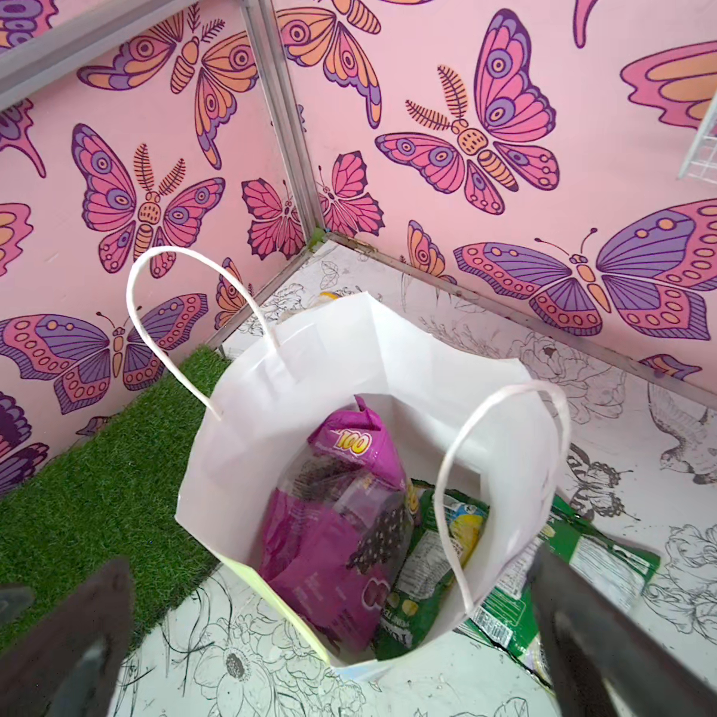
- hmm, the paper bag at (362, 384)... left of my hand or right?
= right
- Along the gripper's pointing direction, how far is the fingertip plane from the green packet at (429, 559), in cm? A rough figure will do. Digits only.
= 18
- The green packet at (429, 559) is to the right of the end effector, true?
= yes
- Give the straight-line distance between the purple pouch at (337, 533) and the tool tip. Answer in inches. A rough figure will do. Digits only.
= 9
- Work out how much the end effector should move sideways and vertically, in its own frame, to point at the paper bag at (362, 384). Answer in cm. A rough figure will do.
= right 4, down 11
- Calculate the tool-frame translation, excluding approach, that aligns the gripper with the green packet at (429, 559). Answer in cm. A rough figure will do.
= right 9, down 24
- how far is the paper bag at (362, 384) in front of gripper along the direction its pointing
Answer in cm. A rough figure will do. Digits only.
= 26
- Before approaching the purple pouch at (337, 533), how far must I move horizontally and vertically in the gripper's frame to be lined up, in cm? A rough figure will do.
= right 1, down 18
